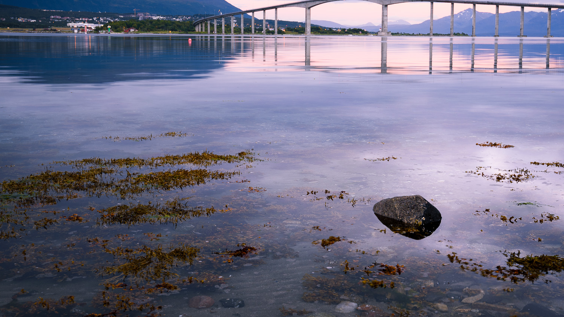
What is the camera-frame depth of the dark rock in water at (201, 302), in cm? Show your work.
Opposite edges: (188, 303), (214, 301)
Actual span across the view ≈ 35.2 cm
Span in the image = √((214 - 188)² + (303 - 301)²) = 26 px
Focal length ≈ 520 px
Distance from the camera = focal length · actual span / span in the image = 520 · 35.2 / 26 = 704.0 cm
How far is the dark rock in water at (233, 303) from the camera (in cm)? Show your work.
Opposite edges: (220, 302), (244, 302)
Actual span across the view ≈ 33.0 cm
Span in the image = 244 - 220 = 24 px
Distance from the camera = focal length · actual span / span in the image = 520 · 33.0 / 24 = 715.0 cm
